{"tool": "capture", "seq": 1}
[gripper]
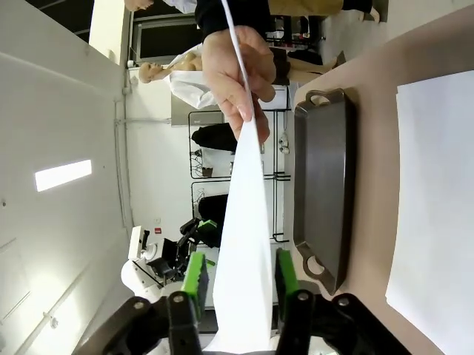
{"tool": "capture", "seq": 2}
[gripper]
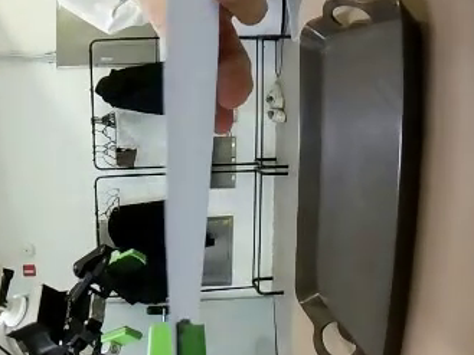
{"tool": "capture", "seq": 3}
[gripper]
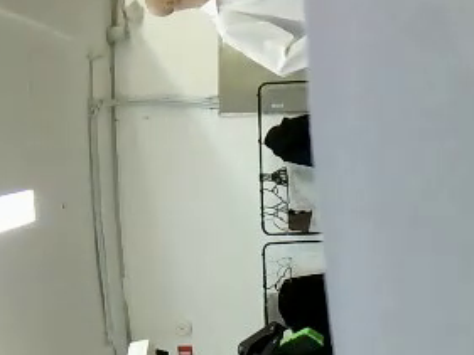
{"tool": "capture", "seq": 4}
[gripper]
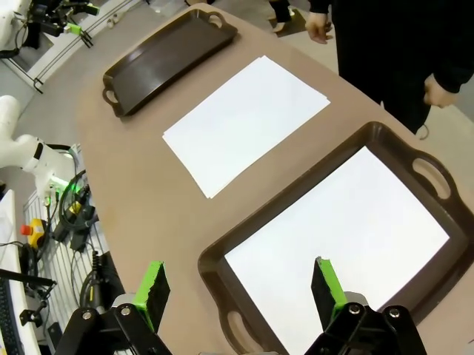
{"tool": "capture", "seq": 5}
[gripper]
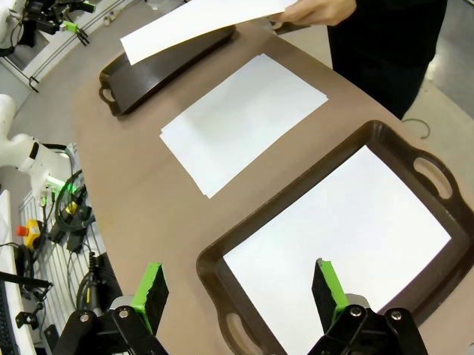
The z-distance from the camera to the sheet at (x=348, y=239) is 37 cm.
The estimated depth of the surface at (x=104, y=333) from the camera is 8 cm.
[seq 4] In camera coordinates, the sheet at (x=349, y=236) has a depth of 37 cm.
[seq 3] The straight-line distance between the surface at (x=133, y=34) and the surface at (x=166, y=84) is 46 cm.
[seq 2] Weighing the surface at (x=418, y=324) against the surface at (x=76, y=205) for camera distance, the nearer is the surface at (x=418, y=324).
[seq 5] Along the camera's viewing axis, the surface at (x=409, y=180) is 37 cm out.
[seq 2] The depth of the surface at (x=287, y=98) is 385 cm.
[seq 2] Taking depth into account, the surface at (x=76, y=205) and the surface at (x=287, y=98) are 191 cm apart.
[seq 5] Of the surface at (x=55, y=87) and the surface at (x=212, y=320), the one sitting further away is the surface at (x=55, y=87).
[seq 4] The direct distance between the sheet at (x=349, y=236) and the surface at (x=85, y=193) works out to 77 cm.
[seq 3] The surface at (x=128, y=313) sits 454 cm from the camera.
